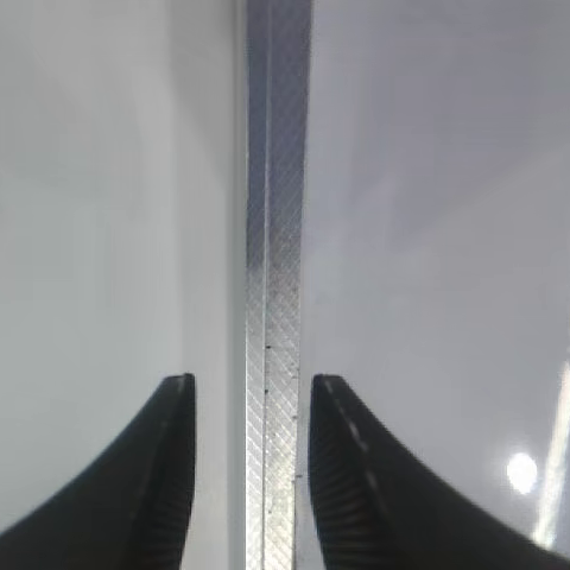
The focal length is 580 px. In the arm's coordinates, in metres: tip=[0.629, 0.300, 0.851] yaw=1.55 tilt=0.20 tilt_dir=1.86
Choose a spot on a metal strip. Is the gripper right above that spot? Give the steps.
Metal strip: at (279, 24)
Spot straight below the gripper: (212, 316)
Error right in the picture ≈ 0.018 m
Error up in the picture ≈ 0.084 m
Picture right, in the arm's axes = (cos(yaw), sin(yaw)) = (cos(1.55), sin(1.55)) = (0.021, 1.000)
Picture up, in the arm's axes = (-sin(yaw), cos(yaw)) = (-1.000, 0.021)
Move = error right × picture right + error up × picture up = 0.018 × (0.021, 1.000) + 0.084 × (-1.000, 0.021) = (-0.084, 0.020) m
New position = tip + move = (0.629, 0.300) + (-0.084, 0.020) = (0.545, 0.320) m
Length of the move = √((-0.084)² + 0.020²) = 0.086 m
Lined up (within 0.02 m)? 0.086 ≥ 0.02, so no
